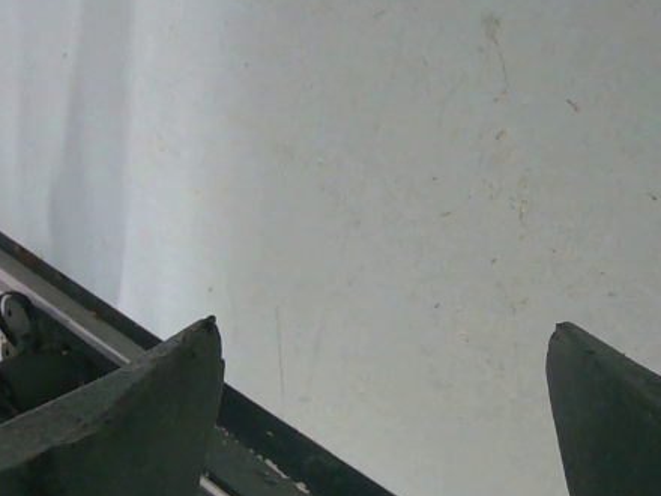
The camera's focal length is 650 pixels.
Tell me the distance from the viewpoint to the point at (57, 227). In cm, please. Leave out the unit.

54.7

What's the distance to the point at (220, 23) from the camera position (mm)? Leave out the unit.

410

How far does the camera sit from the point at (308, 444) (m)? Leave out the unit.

0.423

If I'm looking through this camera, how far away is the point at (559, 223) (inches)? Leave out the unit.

11.9

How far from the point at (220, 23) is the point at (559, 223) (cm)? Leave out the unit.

24.4

